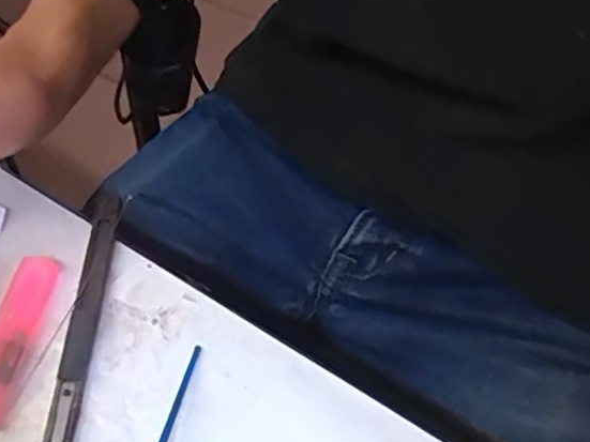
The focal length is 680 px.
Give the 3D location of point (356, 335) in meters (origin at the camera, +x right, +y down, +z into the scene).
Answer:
(0.039, 0.074, 0.439)

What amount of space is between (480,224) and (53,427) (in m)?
0.252

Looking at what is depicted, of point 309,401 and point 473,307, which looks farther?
point 473,307

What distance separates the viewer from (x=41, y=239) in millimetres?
318

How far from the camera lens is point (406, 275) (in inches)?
16.17

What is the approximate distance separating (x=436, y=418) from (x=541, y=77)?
0.677 ft

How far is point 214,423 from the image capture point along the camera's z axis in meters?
0.260

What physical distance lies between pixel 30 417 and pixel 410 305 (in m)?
0.235

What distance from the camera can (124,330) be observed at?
0.289 metres

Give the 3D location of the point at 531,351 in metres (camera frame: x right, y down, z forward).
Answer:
(0.137, 0.076, 0.402)

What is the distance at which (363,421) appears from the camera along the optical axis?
258 millimetres

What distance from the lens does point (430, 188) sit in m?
0.401

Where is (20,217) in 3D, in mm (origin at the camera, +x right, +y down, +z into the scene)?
(-135, -2, 328)

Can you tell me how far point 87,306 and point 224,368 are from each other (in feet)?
0.222

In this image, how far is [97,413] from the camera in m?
0.265

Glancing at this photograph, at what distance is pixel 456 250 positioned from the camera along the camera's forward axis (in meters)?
0.399

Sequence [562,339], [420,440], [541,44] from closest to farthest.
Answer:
1. [420,440]
2. [541,44]
3. [562,339]

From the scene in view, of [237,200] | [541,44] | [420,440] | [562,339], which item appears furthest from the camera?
[237,200]

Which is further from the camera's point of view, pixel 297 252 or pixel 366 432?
pixel 297 252

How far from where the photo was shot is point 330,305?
1.442ft

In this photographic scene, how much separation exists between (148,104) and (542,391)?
1.263ft

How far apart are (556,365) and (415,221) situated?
0.114m

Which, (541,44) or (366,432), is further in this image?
(541,44)
